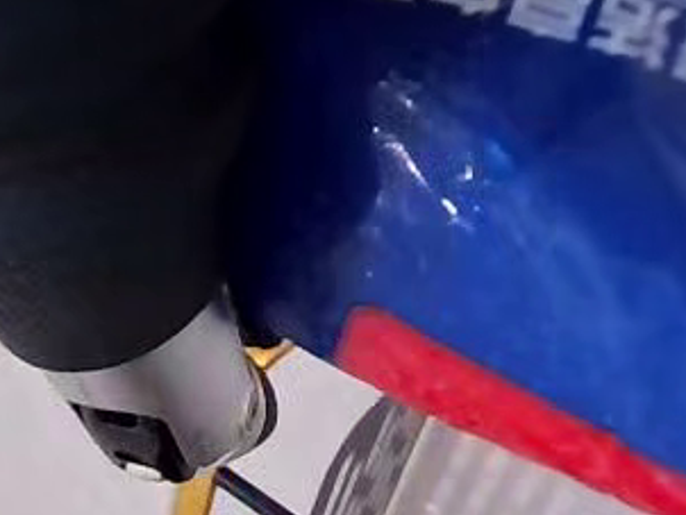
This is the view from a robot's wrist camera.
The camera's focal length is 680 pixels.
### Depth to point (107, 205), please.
5.9 cm or so.

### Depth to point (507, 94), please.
6.7 cm or so.

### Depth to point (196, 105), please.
6.2 cm or so.

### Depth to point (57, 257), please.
5.9 cm or so.

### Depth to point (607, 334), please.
6.4 cm or so.

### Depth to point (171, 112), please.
6.0 cm or so.

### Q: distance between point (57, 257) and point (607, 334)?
Just about 4.9 cm.

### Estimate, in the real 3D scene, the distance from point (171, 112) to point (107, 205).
Roughly 1.0 cm.

